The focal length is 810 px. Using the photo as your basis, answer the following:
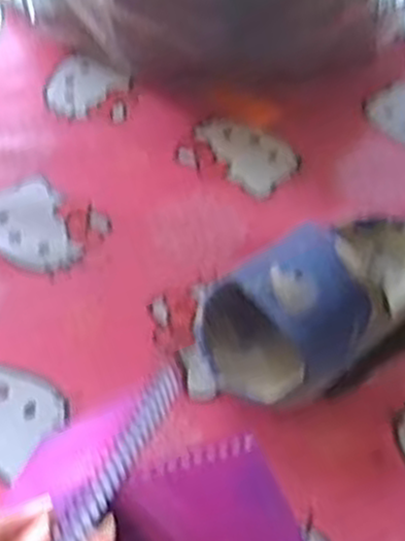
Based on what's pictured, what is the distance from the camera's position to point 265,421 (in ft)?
1.503

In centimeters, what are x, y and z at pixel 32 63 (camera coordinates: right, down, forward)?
(-13.8, -16.8, 64.3)

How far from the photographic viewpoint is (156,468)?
379mm

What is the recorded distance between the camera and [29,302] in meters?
0.495

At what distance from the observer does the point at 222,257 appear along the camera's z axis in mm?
535

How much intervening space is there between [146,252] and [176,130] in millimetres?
124

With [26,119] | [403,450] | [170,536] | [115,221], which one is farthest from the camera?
[26,119]

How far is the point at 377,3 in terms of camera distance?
2.294ft

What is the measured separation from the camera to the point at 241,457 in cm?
38.5

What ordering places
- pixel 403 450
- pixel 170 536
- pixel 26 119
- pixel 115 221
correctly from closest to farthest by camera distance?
pixel 170 536, pixel 403 450, pixel 115 221, pixel 26 119

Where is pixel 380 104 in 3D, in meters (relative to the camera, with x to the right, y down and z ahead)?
(0.141, -0.133, 0.661)

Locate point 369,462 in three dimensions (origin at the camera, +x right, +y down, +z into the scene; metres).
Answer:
(0.089, 0.103, 0.459)

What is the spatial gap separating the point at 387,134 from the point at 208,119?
14.1 centimetres

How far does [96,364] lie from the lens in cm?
47.3

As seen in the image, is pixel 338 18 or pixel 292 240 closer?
pixel 292 240

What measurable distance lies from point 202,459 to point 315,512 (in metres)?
0.085

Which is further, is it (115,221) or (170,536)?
(115,221)

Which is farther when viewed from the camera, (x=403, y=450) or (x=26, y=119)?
(x=26, y=119)

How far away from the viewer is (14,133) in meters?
0.590

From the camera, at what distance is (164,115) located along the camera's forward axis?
2.029 ft

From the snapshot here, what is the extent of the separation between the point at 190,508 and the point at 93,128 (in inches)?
12.79

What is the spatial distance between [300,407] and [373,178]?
0.696ft
